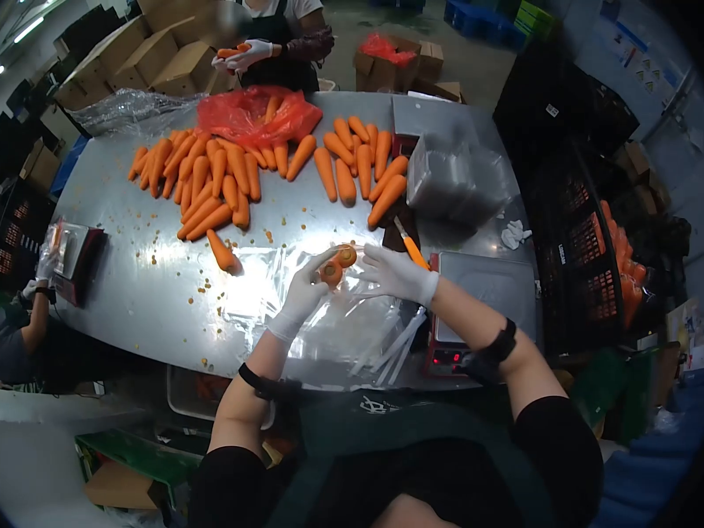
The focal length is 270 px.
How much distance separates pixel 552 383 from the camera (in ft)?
0.923

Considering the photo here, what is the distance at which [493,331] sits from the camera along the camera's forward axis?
0.363 metres

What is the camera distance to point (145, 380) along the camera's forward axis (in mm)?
1013

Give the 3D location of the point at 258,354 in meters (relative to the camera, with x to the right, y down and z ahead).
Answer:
(-0.150, 0.149, 0.405)

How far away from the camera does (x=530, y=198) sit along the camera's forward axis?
93.6 cm

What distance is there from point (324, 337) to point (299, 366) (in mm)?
98

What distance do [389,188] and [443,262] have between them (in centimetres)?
27.5

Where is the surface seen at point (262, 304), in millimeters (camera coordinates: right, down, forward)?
(-233, 108, 675)

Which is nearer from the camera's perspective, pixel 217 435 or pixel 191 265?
pixel 217 435

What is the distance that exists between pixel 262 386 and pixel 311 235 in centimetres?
46.1

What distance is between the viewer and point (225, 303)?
2.251 feet

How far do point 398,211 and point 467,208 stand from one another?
202 mm

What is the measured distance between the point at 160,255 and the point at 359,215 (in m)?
0.666

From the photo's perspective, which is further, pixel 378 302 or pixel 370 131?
pixel 370 131

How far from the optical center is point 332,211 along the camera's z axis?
79.8cm

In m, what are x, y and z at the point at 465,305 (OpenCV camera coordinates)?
(0.171, 0.062, 0.377)

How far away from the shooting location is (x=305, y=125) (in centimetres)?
84.3

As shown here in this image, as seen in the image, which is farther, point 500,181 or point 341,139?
point 341,139

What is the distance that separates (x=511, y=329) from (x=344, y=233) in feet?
1.714

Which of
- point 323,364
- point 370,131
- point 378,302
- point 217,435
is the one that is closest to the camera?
point 217,435

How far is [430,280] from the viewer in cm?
40.2

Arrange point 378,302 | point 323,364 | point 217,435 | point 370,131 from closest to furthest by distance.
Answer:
point 217,435, point 323,364, point 378,302, point 370,131

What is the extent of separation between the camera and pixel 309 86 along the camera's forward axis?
1.033 m
